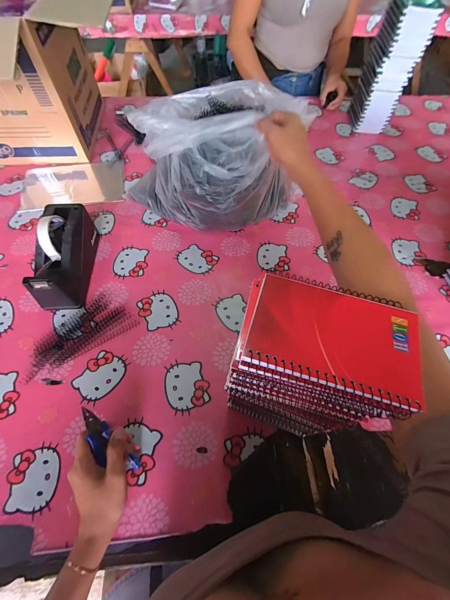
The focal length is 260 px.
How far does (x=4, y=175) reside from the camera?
0.746 meters

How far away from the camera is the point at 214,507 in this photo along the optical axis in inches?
14.69

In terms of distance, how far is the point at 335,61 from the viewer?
3.024 ft

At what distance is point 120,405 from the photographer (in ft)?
1.446

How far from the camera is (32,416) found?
16.73 inches

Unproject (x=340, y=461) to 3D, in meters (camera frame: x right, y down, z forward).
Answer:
(0.181, 0.252, 0.407)

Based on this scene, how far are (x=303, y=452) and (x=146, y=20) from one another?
7.077 ft

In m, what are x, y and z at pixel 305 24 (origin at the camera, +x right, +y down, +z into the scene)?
(0.264, -0.908, 0.858)

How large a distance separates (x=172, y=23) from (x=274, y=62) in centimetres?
96.6

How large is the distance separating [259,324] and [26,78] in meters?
0.771

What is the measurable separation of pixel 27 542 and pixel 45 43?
909mm

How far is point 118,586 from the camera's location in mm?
497

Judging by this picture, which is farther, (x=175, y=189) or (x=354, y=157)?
(x=354, y=157)

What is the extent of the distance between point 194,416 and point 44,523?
242 millimetres

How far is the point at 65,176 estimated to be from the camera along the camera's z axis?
75.3cm

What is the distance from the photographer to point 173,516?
1.207 ft

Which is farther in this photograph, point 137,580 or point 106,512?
point 137,580

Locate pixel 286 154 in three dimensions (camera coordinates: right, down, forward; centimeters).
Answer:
(9.2, -21.8, 39.0)

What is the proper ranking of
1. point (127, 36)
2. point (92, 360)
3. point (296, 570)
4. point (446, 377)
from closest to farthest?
point (296, 570)
point (446, 377)
point (92, 360)
point (127, 36)

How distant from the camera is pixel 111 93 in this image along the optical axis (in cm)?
180.2

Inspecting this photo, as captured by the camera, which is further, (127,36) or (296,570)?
(127,36)

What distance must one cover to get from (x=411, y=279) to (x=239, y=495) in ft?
1.801

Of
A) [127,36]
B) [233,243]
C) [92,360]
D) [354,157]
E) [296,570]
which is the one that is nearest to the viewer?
[296,570]
